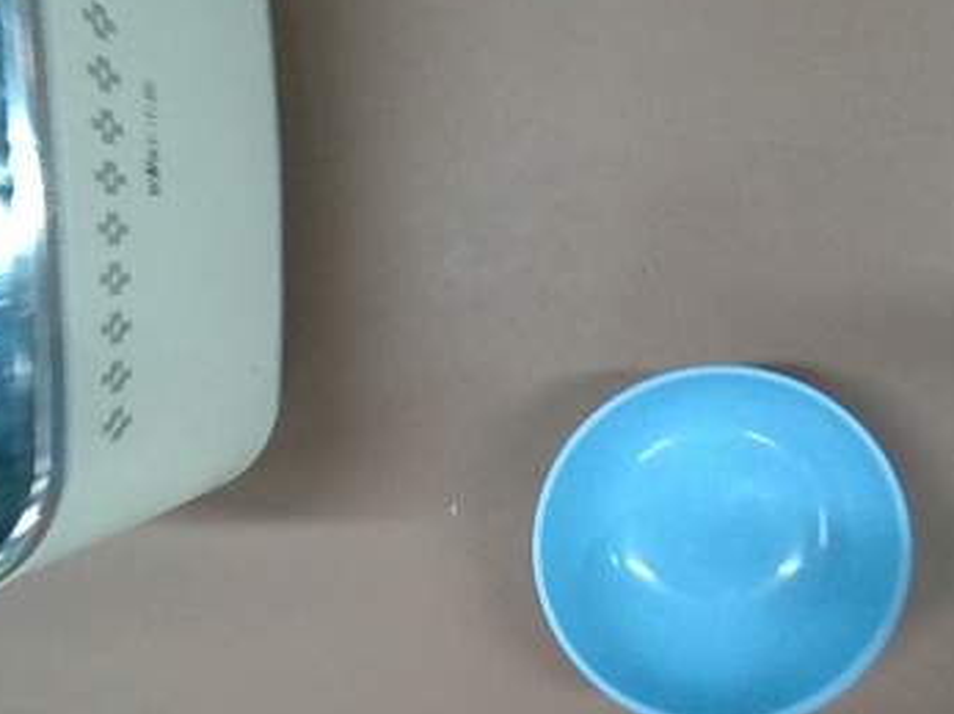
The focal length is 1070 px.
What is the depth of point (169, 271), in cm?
31.7
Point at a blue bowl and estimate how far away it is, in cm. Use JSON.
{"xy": [721, 519], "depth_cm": 42.1}
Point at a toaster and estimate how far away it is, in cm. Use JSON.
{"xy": [9, 208], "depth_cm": 25.5}
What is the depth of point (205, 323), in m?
0.34
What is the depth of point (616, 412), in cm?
39.3
